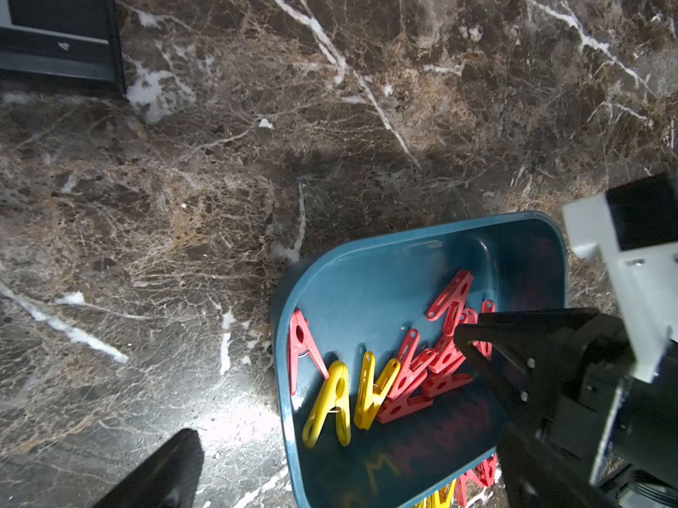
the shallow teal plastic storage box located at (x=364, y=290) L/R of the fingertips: Right.
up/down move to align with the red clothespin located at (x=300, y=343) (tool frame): Down: 2.0 inches.
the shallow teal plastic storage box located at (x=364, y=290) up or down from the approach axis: Down.
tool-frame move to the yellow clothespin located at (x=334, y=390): Left: 0.3 inches, then down: 3.4 inches, then forward: 3.8 inches.
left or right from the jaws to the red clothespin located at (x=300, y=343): Left.
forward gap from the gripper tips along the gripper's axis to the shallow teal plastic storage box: 5.7 inches.
